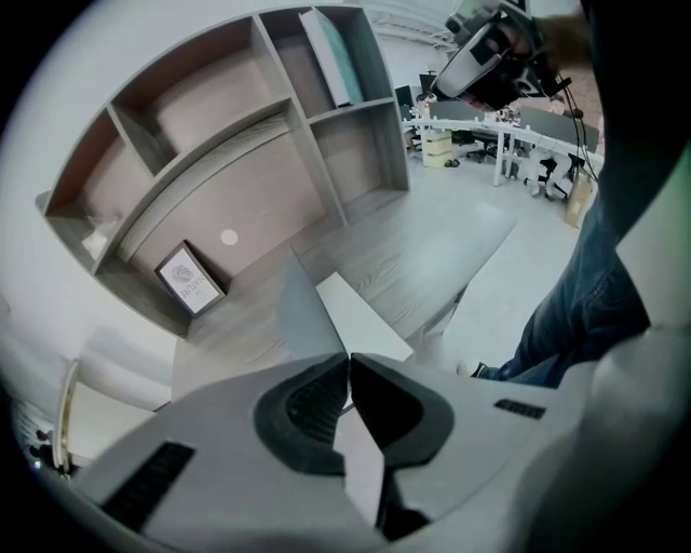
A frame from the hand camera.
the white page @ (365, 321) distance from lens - 250 millimetres
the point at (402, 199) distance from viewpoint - 455 millimetres
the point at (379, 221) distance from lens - 414 millimetres
